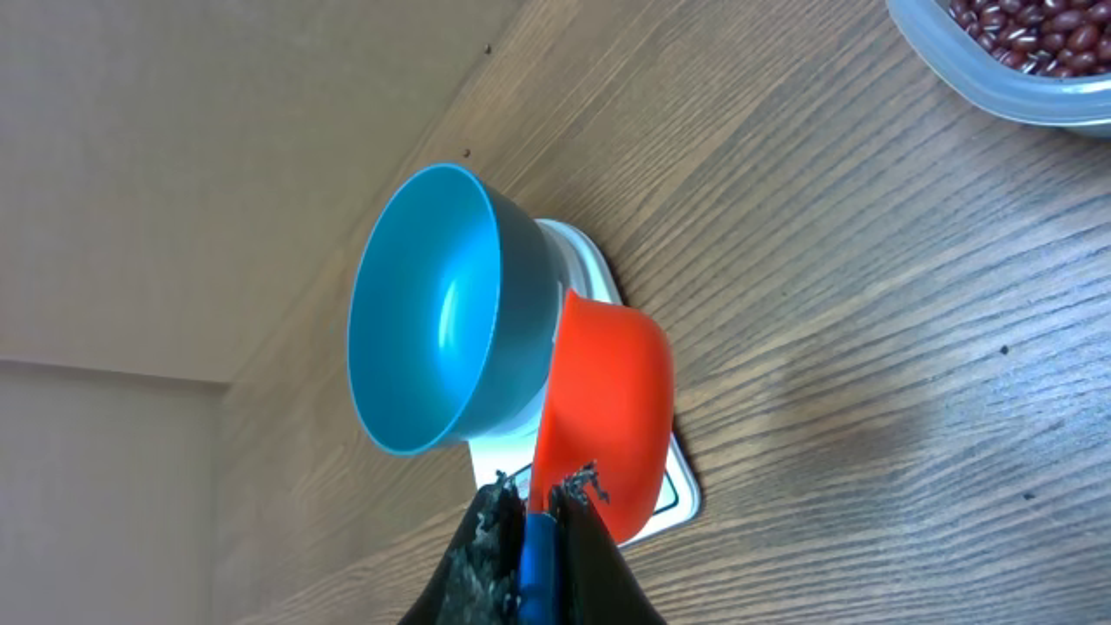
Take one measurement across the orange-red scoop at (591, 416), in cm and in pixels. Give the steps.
True size ≈ 3.0 cm
Opposite edges: (543, 408), (671, 430)
Apparent size = sqrt((671 - 543)^2 + (430 - 408)^2) = 130 px
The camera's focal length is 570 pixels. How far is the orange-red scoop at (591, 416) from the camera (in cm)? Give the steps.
Distance from the camera = focal length * true size / apparent size = 570 * 3.0 / 130 = 13.2 cm
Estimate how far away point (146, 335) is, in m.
0.753
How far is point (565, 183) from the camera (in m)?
0.405
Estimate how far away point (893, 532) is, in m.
0.224
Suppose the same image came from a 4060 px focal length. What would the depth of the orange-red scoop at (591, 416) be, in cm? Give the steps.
Distance from the camera = focal length * true size / apparent size = 4060 * 3.0 / 130 = 93.7 cm
